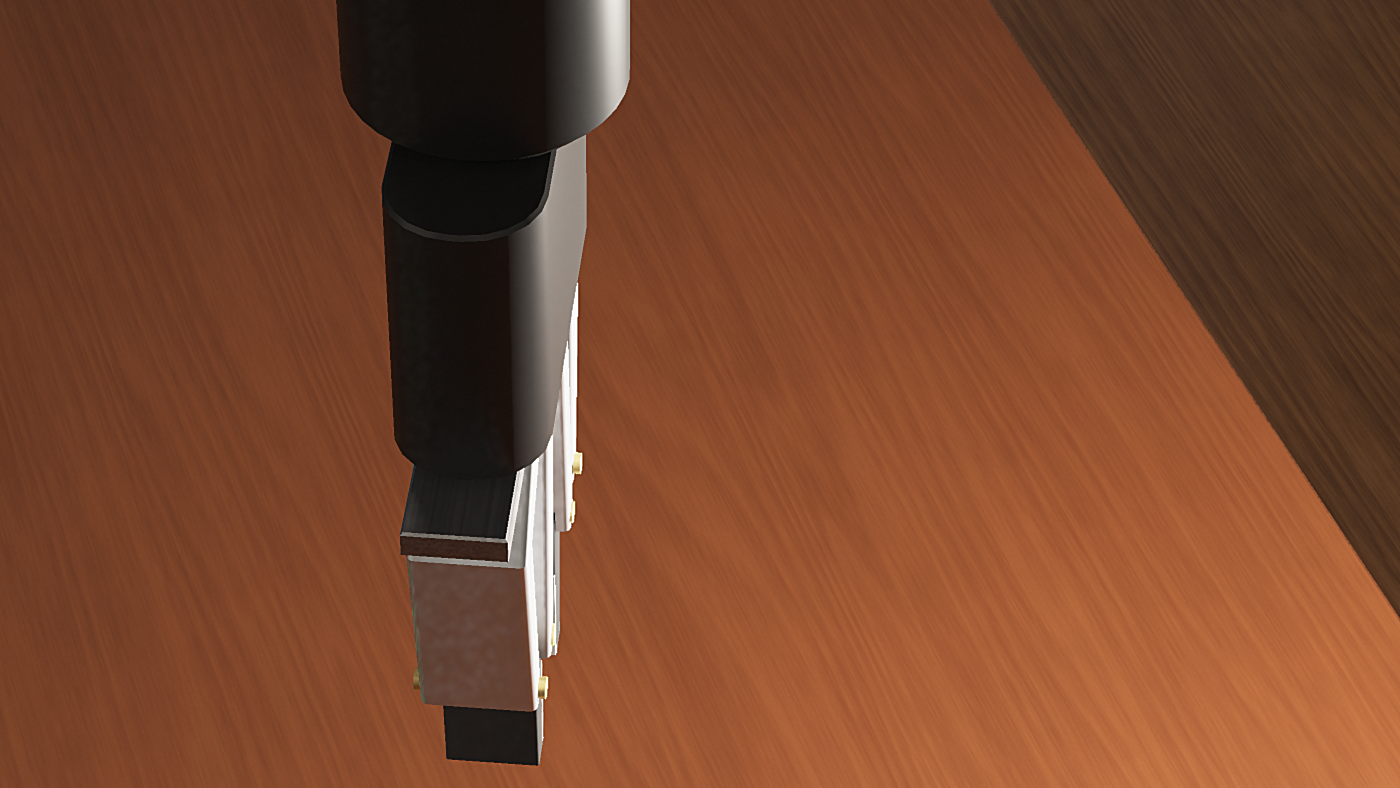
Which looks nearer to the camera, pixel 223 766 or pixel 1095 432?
pixel 223 766

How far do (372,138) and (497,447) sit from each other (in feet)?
2.796

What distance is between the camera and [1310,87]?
2.841 m

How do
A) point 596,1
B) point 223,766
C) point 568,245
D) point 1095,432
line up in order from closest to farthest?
point 596,1 < point 568,245 < point 223,766 < point 1095,432

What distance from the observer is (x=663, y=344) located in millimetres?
1515

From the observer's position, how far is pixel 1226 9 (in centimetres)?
290.8

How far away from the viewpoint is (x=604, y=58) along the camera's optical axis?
0.740 metres

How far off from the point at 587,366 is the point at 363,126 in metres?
0.168

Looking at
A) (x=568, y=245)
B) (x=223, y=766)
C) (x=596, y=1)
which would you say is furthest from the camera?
(x=223, y=766)

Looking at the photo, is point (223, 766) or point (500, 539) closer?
point (500, 539)

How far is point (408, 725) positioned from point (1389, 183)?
1525 millimetres

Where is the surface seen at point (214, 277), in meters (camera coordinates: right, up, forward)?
(-0.183, 0.044, 1.540)

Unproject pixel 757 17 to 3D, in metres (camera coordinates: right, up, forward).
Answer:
(0.023, 0.153, 1.666)

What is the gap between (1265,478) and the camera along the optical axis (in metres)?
1.464

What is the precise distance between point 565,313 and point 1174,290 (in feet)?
2.558

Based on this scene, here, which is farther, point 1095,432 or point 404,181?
point 1095,432

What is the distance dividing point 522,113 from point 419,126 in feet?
0.063

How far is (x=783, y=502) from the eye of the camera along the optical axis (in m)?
1.452

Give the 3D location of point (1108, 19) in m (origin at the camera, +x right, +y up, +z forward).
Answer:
(0.289, 0.265, 2.897)

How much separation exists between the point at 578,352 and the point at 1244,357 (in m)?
1.185

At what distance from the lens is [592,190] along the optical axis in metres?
1.582

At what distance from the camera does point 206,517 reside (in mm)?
1443

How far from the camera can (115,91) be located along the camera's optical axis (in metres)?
1.625
